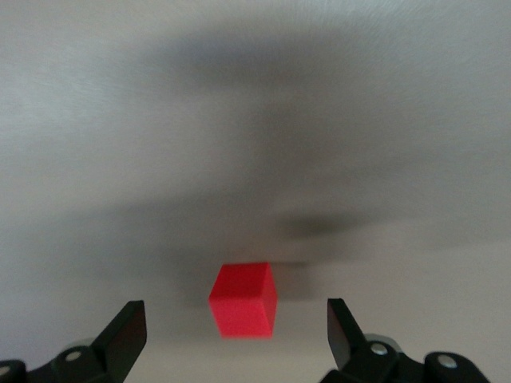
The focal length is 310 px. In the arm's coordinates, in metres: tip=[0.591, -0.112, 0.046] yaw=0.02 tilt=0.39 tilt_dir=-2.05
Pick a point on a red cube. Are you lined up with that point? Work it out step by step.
Red cube: at (243, 293)
Going straight down, the gripper lands at: (256, 245)
Gap right in the image ≈ -0.002 m
Gap up in the image ≈ -0.018 m
Image right, in the arm's axes = (cos(yaw), sin(yaw)) = (cos(0.02), sin(0.02)) = (1.000, 0.020)
Image up, in the arm's axes = (-sin(yaw), cos(yaw)) = (-0.020, 1.000)
Move = gap right × image right + gap up × image up = -0.002 × (1.000, 0.020) + (-0.018) × (-0.020, 1.000) = (-0.002, -0.018) m
Target = tip + move = (0.591, -0.112) + (-0.002, -0.018) = (0.589, -0.130) m
Distance to move = √((-0.002)² + (-0.018)²) = 0.018 m
Lined up (within 0.02 m)? 0.018 < 0.02, so yes
